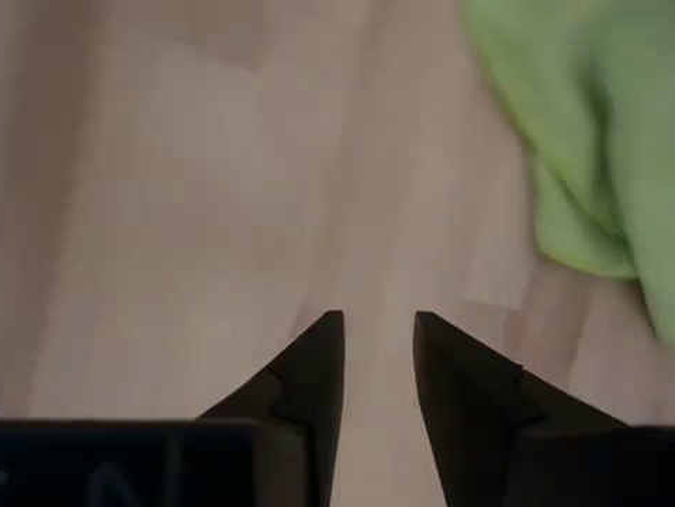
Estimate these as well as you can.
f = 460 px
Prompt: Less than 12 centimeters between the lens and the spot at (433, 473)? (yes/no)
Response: No.

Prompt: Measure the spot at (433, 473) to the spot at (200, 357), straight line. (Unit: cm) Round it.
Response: 16

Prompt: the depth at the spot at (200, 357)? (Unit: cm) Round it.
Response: 22

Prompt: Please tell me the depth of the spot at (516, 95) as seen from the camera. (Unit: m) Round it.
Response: 0.25

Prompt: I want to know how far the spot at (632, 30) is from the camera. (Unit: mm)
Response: 238

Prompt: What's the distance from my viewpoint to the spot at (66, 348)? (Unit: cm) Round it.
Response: 20

